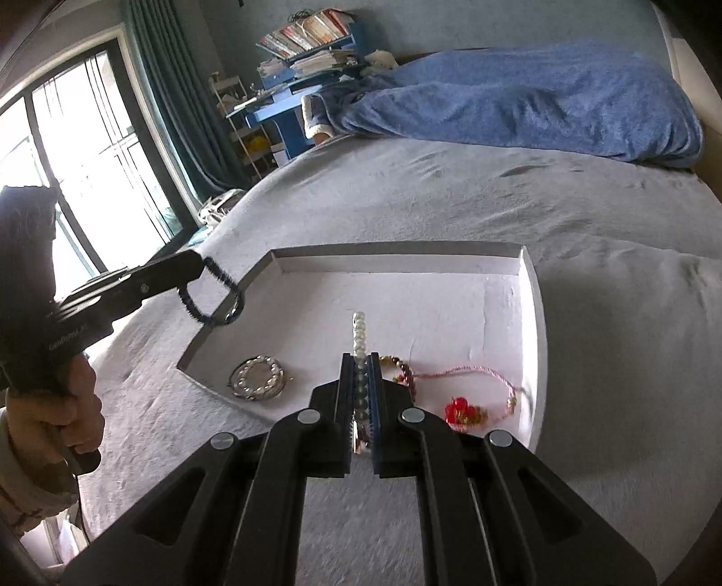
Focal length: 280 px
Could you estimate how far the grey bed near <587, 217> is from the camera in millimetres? 274 millimeters
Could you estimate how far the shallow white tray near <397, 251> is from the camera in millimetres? 271 millimeters
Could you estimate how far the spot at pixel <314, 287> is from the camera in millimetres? 312 millimeters
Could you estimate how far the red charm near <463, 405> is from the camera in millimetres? 154 millimeters
